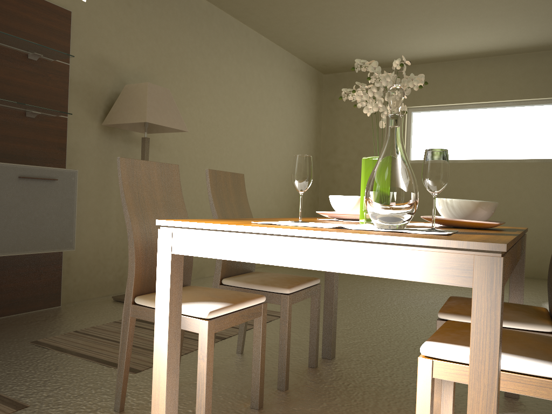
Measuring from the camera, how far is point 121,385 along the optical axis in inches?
74.6

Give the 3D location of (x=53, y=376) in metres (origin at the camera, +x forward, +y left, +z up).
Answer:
(2.25, 1.05, -0.80)

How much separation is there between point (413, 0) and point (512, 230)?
12.7 feet

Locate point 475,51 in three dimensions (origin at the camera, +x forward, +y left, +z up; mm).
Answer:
(6399, -2666, 2082)

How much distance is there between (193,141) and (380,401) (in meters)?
3.55

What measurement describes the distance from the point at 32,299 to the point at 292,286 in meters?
2.23

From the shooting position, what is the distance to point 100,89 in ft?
13.0

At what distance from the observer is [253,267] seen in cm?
267

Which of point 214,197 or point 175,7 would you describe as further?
point 175,7

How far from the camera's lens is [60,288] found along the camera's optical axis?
12.0 ft

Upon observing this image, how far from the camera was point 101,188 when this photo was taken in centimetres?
400

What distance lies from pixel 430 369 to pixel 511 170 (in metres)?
5.89

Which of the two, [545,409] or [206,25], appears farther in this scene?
[206,25]

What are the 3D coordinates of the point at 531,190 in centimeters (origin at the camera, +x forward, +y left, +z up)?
(633, -338, 22)

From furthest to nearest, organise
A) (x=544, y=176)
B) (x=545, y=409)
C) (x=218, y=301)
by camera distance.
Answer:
(x=544, y=176) > (x=545, y=409) > (x=218, y=301)

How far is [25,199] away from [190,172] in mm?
2106

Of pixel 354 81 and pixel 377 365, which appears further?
pixel 354 81

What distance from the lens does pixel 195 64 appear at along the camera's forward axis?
16.4 ft

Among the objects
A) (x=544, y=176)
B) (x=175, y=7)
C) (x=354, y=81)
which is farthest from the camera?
(x=354, y=81)

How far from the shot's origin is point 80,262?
3.85m

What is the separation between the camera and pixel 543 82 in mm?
6281

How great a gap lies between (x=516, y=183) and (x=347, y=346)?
4.63 meters

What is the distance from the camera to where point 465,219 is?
1.80 metres
